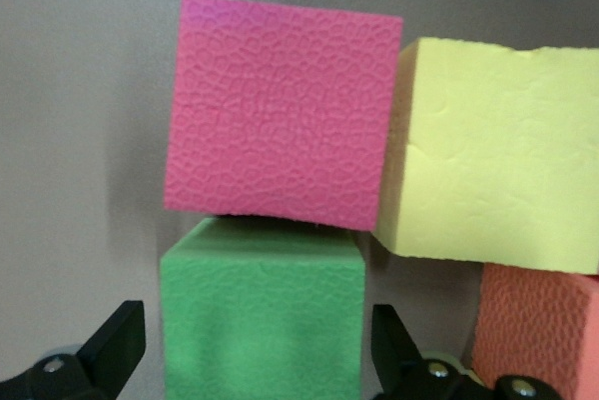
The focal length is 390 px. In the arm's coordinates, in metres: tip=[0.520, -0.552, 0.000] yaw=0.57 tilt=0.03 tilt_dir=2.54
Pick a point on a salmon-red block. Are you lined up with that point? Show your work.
Salmon-red block: at (540, 335)
Spot straight below the gripper: (259, 324)
Gap right in the picture ≈ 0.098 m
Gap up in the picture ≈ 0.010 m, ignoring height (the point only appears below the landing spot because of the viewpoint)
Picture right, in the arm's axes = (cos(yaw), sin(yaw)) = (cos(0.57), sin(0.57)) = (0.842, 0.540)
Picture up, in the arm's axes = (-sin(yaw), cos(yaw)) = (-0.540, 0.842)
Move = gap right × picture right + gap up × picture up = 0.098 × (0.842, 0.540) + 0.010 × (-0.540, 0.842) = (0.077, 0.061) m
New position = tip + move = (0.520, -0.552) + (0.077, 0.061) = (0.597, -0.491) m
Distance to move = √(0.077² + 0.061²) = 0.098 m
Lined up (within 0.02 m)? 0.098 ≥ 0.02, so no
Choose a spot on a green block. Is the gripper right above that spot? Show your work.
Green block: at (263, 324)
Spot straight below the gripper: (259, 324)
Gap right in the picture ≈ 0.007 m
Gap up in the picture ≈ 0.025 m
Picture right, in the arm's axes = (cos(yaw), sin(yaw)) = (cos(0.57), sin(0.57)) = (0.842, 0.540)
Picture up, in the arm's axes = (-sin(yaw), cos(yaw)) = (-0.540, 0.842)
Move = gap right × picture right + gap up × picture up = 0.007 × (0.842, 0.540) + 0.025 × (-0.540, 0.842) = (-0.008, 0.025) m
New position = tip + move = (0.520, -0.552) + (-0.008, 0.025) = (0.512, -0.527) m
Distance to move = √((-0.008)² + 0.025²) = 0.026 m
Lined up (within 0.02 m)? 0.026 ≥ 0.02, so no
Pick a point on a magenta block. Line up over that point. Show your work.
Magenta block: at (283, 114)
Spot straight below the gripper: (259, 324)
Gap right in the picture ≈ 0.013 m
Gap up in the picture ≈ 0.083 m
Picture right, in the arm's axes = (cos(yaw), sin(yaw)) = (cos(0.57), sin(0.57)) = (0.842, 0.540)
Picture up, in the arm's axes = (-sin(yaw), cos(yaw)) = (-0.540, 0.842)
Move = gap right × picture right + gap up × picture up = 0.013 × (0.842, 0.540) + 0.083 × (-0.540, 0.842) = (-0.034, 0.077) m
New position = tip + move = (0.520, -0.552) + (-0.034, 0.077) = (0.486, -0.475) m
Distance to move = √((-0.034)² + 0.077²) = 0.084 m
Already lined up (within 0.02 m)? 0.084 ≥ 0.02, so no
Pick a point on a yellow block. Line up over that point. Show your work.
Yellow block: at (495, 155)
Spot straight below the gripper: (259, 324)
Gap right in the picture ≈ 0.072 m
Gap up in the picture ≈ 0.070 m
Picture right, in the arm's axes = (cos(yaw), sin(yaw)) = (cos(0.57), sin(0.57)) = (0.842, 0.540)
Picture up, in the arm's axes = (-sin(yaw), cos(yaw)) = (-0.540, 0.842)
Move = gap right × picture right + gap up × picture up = 0.072 × (0.842, 0.540) + 0.070 × (-0.540, 0.842) = (0.023, 0.098) m
New position = tip + move = (0.520, -0.552) + (0.023, 0.098) = (0.543, -0.454) m
Distance to move = √(0.023² + 0.098²) = 0.101 m
Already lined up (within 0.02 m)? 0.101 ≥ 0.02, so no
